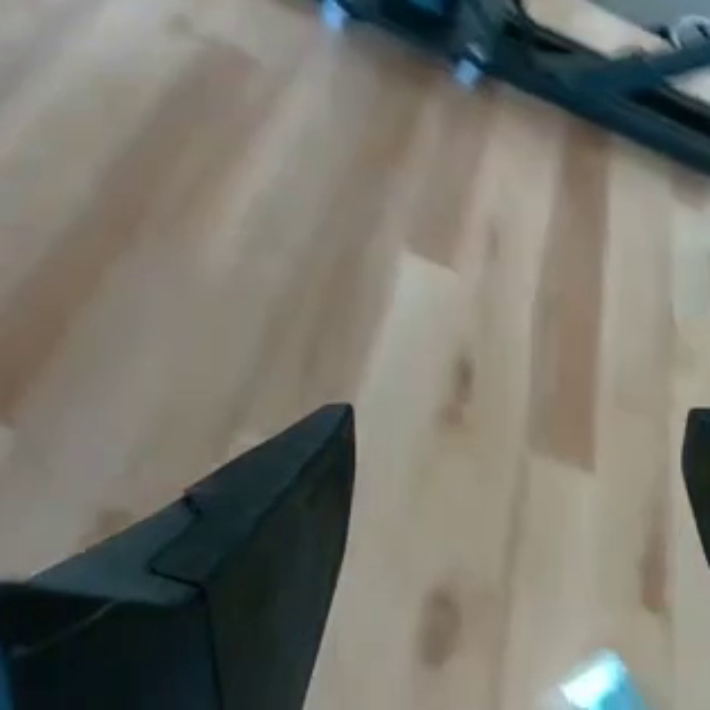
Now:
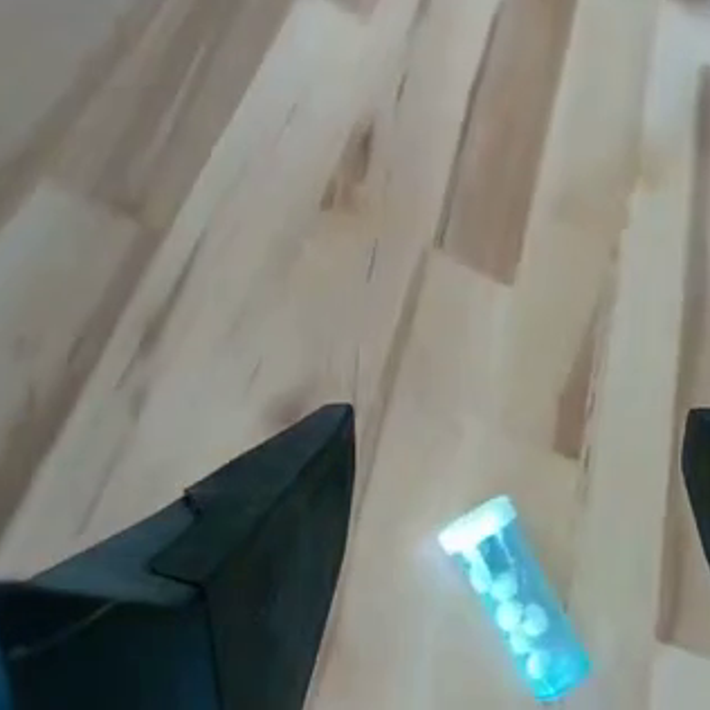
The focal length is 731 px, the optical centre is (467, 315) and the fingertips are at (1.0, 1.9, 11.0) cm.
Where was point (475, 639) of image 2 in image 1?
out of view
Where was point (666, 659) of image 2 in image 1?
out of view
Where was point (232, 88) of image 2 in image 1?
[364, 346]
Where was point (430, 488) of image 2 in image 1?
[550, 651]
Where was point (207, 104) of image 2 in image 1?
[348, 359]
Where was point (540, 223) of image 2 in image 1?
[605, 414]
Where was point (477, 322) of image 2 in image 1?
[570, 509]
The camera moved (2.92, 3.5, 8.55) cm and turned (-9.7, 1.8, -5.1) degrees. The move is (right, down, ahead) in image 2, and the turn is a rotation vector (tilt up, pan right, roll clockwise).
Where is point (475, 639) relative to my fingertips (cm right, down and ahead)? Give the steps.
Same point in image 1: out of view, so can't triangulate
Depth by eye ≈ 24.7 cm
Right of the camera = (x - centre x) · depth / focal length = (475 - 467) · 24.7 / 731 = 0.3 cm
Down from the camera = (y - centre y) · depth / focal length = (639 - 315) · 24.7 / 731 = 10.9 cm
From the fingertips = (right, down, depth) - fingertips = (0.3, 10.9, 24.7) - (1.0, 1.9, 11.0) = (-0.7, 9.0, 13.7) cm
Between the fingers? no
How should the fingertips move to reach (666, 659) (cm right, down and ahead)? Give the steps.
Same point in image 1: out of view, so can't triangulate
Depth by eye ≈ 27.5 cm
Right of the camera = (x - centre x) · depth / focal length = (666 - 467) · 27.5 / 731 = 7.5 cm
Down from the camera = (y - centre y) · depth / focal length = (659 - 315) · 27.5 / 731 = 12.9 cm
From the fingertips = (right, down, depth) - fingertips = (7.5, 12.9, 27.5) - (1.0, 1.9, 11.0) = (6.5, 11.0, 16.5) cm
Between the fingers? no
